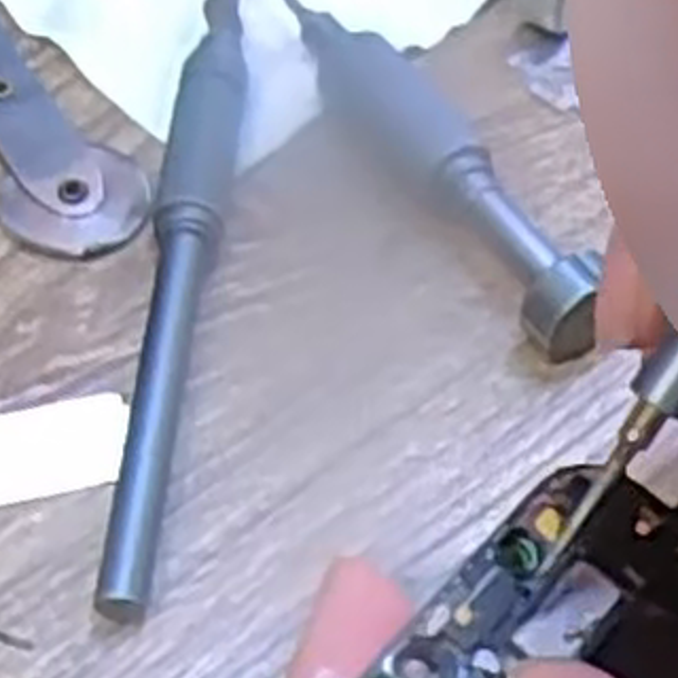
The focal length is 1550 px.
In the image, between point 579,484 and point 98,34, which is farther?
point 98,34

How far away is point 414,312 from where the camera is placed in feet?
0.899

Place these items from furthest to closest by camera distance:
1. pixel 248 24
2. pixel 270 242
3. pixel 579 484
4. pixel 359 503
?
pixel 248 24, pixel 270 242, pixel 359 503, pixel 579 484

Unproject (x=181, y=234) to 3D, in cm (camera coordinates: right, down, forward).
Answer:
(-2.7, -1.8, 26.8)

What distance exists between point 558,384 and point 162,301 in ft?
0.226

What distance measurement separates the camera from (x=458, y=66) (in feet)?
1.023

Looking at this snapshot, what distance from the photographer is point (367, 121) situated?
0.952 feet

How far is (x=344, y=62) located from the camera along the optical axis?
0.296 meters

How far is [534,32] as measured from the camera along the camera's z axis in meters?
0.314

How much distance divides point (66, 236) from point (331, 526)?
2.92 inches

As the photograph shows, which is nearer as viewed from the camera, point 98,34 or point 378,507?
point 378,507

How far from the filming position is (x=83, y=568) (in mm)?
239

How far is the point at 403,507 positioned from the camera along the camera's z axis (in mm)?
250

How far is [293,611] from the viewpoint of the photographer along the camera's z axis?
0.774ft

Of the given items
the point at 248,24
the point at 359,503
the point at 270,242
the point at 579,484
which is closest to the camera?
the point at 579,484

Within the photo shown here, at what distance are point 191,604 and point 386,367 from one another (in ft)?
0.184

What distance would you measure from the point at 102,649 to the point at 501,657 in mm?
73

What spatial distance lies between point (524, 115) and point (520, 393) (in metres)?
0.065

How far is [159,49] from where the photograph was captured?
0.301m

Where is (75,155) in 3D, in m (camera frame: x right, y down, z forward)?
(-0.049, -0.034, 0.289)

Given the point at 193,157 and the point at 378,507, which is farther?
the point at 193,157

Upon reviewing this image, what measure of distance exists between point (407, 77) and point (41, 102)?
70 mm

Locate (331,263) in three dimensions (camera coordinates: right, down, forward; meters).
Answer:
(-0.001, -0.013, 0.279)
